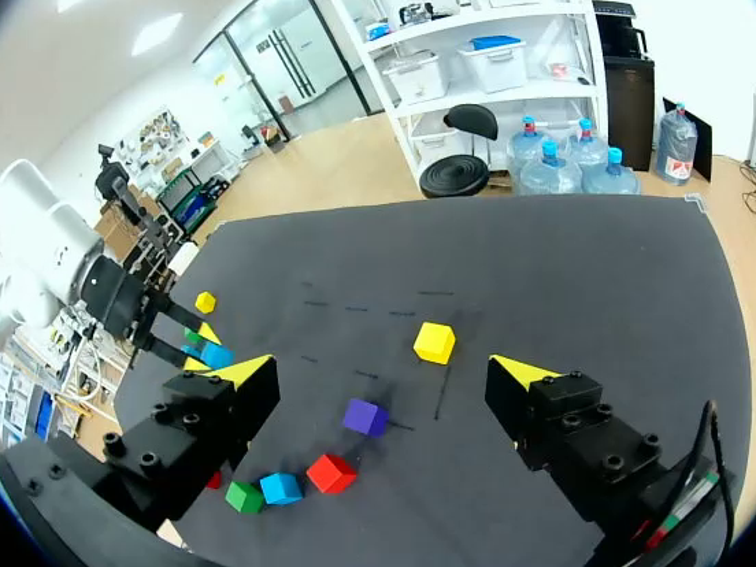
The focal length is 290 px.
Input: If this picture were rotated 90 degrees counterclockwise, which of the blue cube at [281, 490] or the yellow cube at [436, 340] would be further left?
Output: the yellow cube
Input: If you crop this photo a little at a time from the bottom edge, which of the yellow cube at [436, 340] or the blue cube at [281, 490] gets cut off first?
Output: the blue cube
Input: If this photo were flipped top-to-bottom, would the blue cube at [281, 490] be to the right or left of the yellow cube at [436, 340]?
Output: left
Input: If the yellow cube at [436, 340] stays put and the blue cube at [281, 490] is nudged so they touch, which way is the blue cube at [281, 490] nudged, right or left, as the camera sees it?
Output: right
